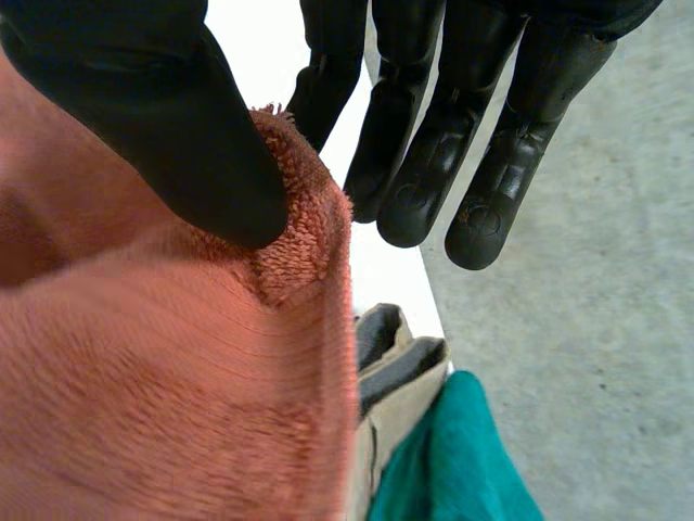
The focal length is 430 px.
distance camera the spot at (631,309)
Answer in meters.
Maybe 0.560 meters.
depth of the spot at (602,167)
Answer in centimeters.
I'd estimate 54.3 centimeters.
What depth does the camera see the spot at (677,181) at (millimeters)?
Approximately 508 millimeters.
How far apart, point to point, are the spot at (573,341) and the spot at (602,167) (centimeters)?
Just about 24.3 centimeters.
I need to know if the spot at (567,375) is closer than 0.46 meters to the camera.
no
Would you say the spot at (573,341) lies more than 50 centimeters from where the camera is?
yes
